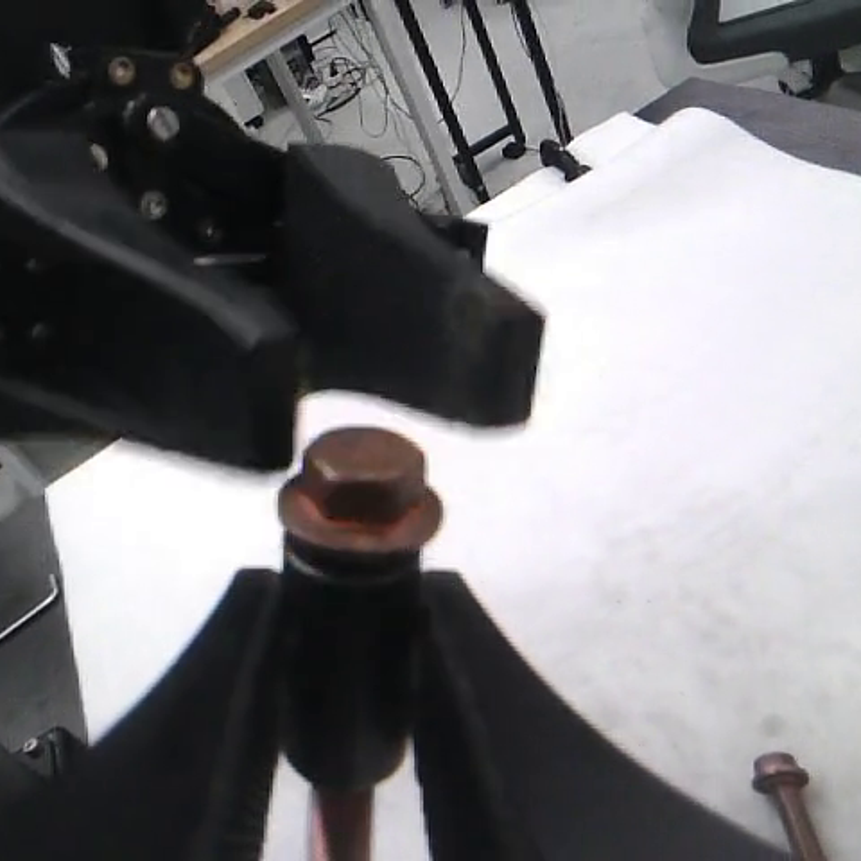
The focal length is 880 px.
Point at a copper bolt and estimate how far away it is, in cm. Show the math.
Pixel: (361, 497)
Endpoints: (282, 490), (431, 490)
Apparent size = 431 - 282 = 149 px
True size ≈ 1.8 cm
Depth = focal length × true size / apparent size = 880 × 1.8 / 149 = 10.6 cm
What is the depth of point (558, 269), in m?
0.651
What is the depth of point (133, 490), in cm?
69.0
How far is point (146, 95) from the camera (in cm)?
17.4
